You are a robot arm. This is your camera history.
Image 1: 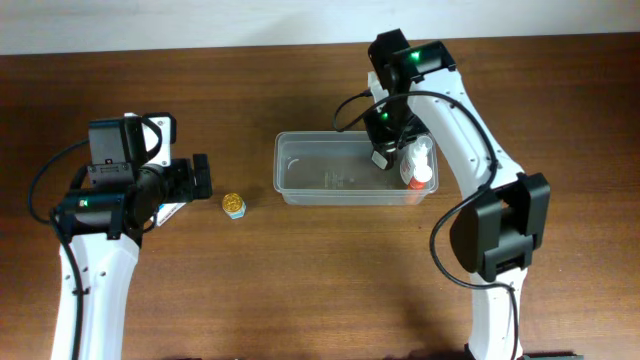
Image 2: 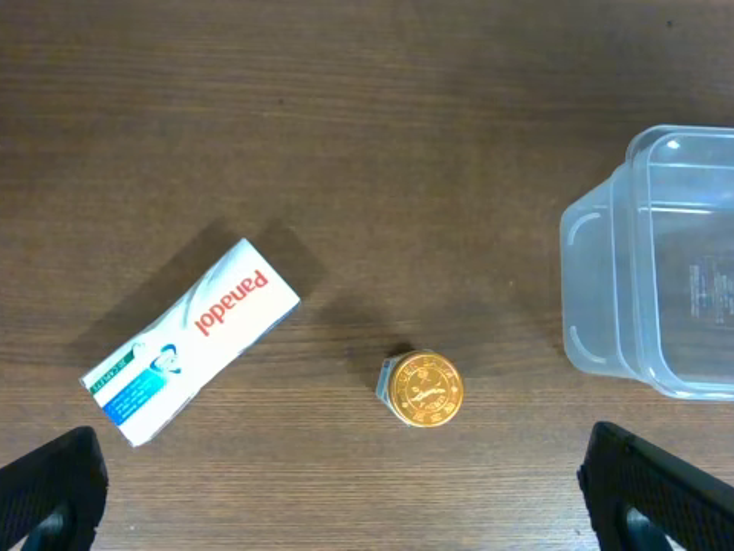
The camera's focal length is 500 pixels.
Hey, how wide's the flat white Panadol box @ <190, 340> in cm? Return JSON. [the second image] {"result_cm": 4.5}
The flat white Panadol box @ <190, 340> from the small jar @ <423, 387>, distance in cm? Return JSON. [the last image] {"result_cm": 13.0}
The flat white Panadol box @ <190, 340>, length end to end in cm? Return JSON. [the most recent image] {"result_cm": 12.0}
